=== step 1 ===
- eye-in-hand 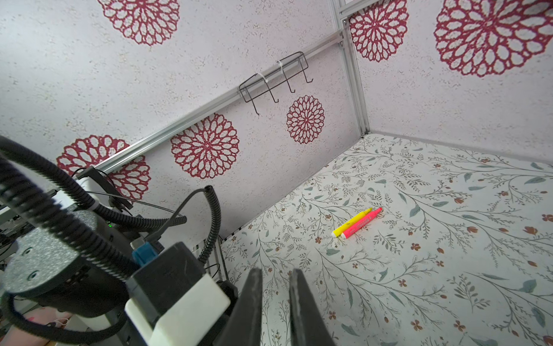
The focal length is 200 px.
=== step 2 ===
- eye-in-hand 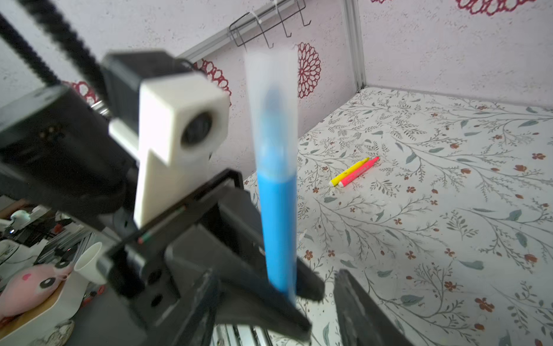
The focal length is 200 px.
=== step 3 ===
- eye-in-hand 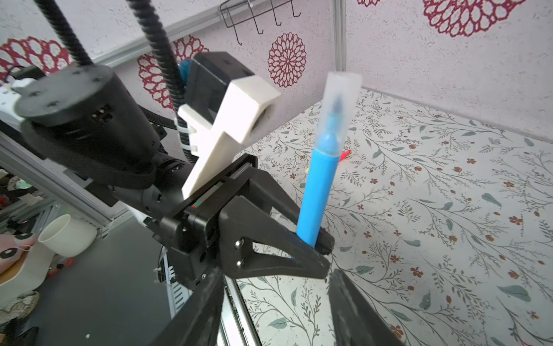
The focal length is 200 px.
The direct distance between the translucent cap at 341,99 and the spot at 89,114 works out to 146mm.
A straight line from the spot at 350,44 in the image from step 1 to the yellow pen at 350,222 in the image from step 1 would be 595mm long.
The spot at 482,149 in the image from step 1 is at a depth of 535mm.
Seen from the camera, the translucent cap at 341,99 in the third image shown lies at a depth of 86mm.
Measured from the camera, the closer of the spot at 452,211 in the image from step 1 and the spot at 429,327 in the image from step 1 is the spot at 429,327 in the image from step 1.
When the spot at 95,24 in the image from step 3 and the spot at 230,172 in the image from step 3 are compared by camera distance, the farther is the spot at 95,24 in the image from step 3.
